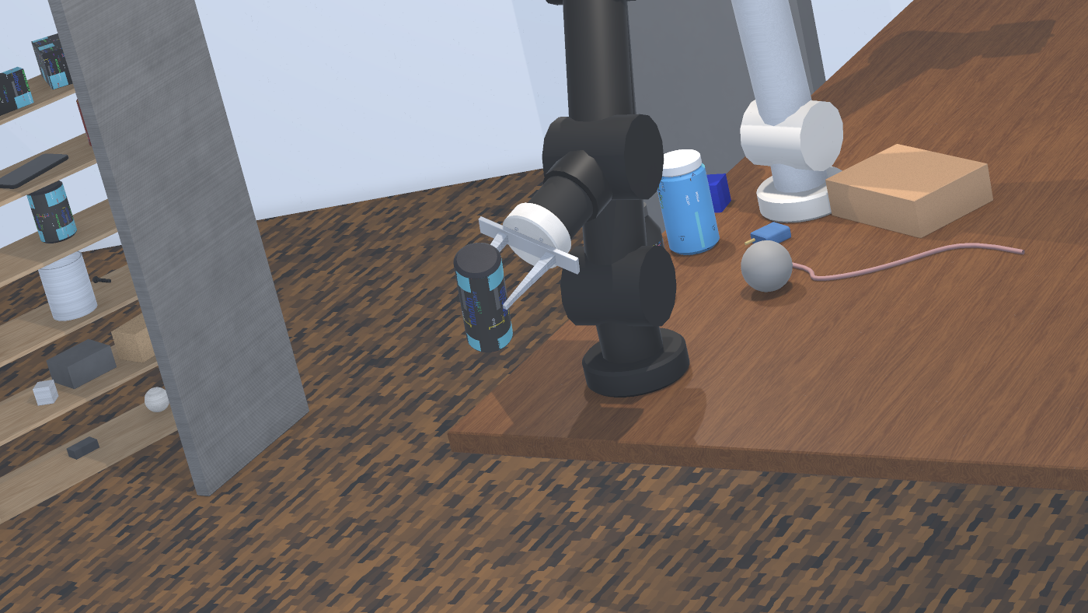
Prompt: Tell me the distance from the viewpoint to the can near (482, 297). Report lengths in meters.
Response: ~2.90 metres.

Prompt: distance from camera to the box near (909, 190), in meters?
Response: ~3.48 metres.

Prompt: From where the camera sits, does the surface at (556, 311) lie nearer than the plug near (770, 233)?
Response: No.

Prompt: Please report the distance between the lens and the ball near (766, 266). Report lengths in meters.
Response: ~3.37 metres.

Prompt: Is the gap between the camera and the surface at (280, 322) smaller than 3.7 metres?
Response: No.

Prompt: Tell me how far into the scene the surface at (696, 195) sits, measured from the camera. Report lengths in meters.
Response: ~3.55 metres.

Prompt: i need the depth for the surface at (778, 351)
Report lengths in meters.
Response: ~3.24 metres.

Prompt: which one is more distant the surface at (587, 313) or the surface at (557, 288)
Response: The surface at (557, 288).

